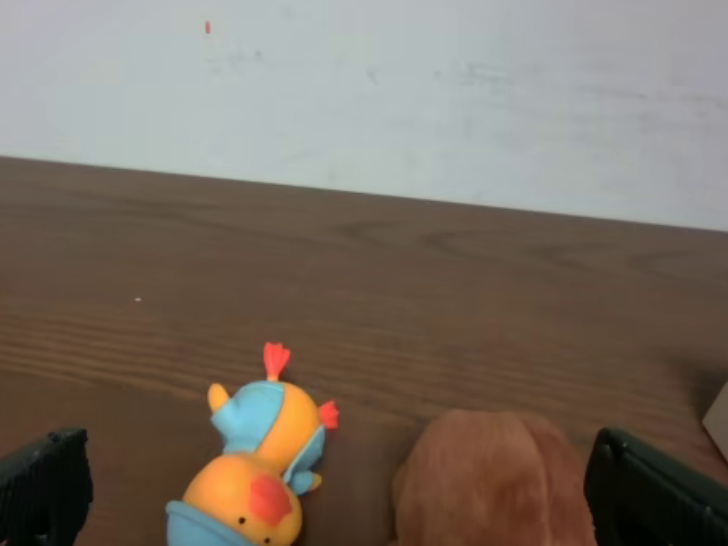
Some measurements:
(1) Depth to the point at <21, 211>, please.
[A] 0.237 m [B] 0.500 m [C] 0.344 m [D] 0.726 m
Solution: B
(2) How far does the camera sit from the point at <264, 485>?
[A] 0.102 m [B] 0.221 m
Solution: B
(3) Who is nearer to the camera, the point at <50, 495> or the point at <608, 137>?
[A] the point at <608, 137> [B] the point at <50, 495>
Solution: B
